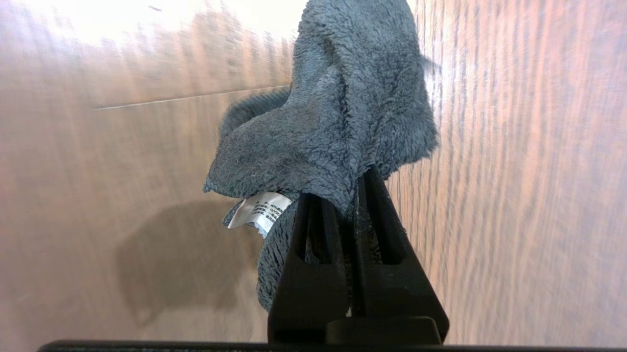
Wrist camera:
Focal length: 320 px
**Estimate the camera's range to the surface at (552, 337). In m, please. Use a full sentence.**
Along the camera's viewing axis, the surface at (552, 337) is 0.287 metres out.

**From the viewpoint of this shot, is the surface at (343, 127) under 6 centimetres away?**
No.

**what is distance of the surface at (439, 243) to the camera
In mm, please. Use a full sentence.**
The estimated depth of the surface at (439, 243) from the camera is 245 millimetres.

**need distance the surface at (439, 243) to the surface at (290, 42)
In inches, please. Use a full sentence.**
The surface at (439, 243) and the surface at (290, 42) sit about 7.2 inches from each other.

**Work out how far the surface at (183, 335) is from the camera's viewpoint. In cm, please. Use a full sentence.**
In camera coordinates, the surface at (183, 335) has a depth of 24.9 centimetres.

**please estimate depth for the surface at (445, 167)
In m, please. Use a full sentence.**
From the viewpoint of this photo, the surface at (445, 167) is 0.227 metres away.

